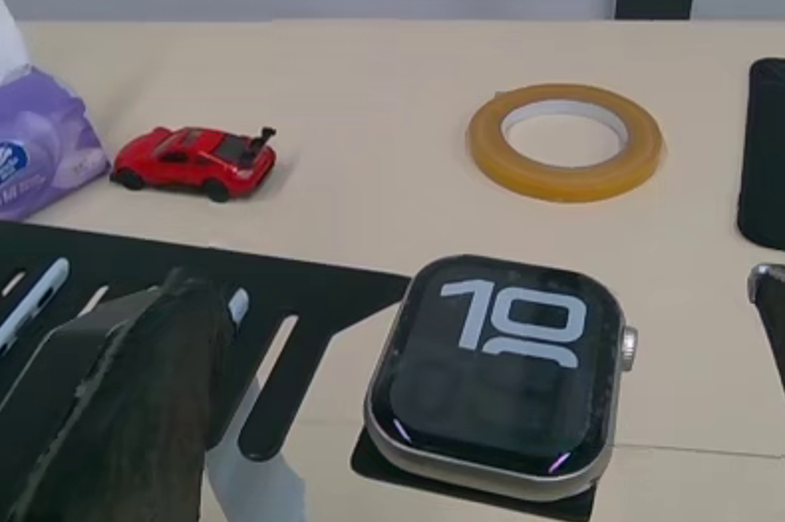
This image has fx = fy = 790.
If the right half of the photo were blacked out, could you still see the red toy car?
yes
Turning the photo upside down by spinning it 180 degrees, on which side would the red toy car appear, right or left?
right
